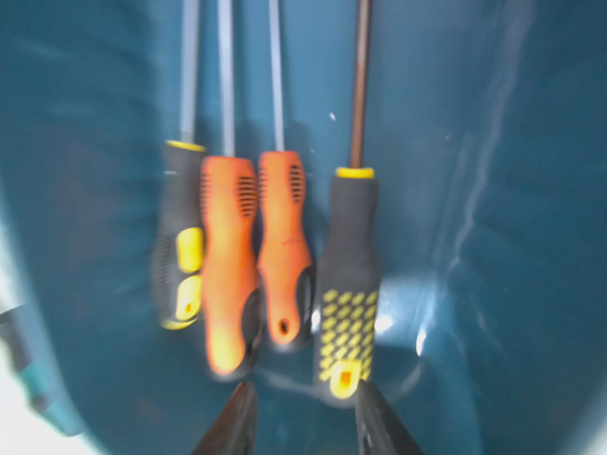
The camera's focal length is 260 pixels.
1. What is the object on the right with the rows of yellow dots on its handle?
It is a screwdriver with a rusty-looking brown shaft.
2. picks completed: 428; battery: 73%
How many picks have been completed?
428 picks have been completed.
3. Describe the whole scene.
Four screwdrivers lie side by side in a blue container, with their handles towards the bottom of the picture. Two have mostly orange handles and two have black and yellow ones. Dark gripper fingers show at the bottom edge, and a bright area is visible outside the container on the left.
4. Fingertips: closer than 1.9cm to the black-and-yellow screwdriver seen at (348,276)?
No
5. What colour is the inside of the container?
Dark blue.
